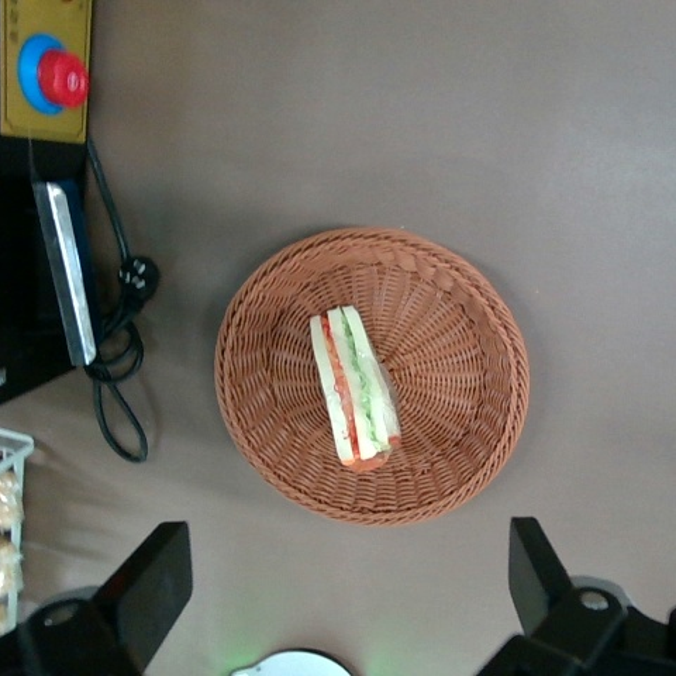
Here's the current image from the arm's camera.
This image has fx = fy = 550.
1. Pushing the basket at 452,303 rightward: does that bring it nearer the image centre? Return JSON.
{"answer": "no"}
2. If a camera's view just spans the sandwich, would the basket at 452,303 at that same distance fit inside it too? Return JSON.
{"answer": "no"}
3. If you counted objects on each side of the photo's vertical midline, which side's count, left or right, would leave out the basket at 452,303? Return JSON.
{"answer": "left"}
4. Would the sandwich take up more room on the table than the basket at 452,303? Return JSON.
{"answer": "no"}
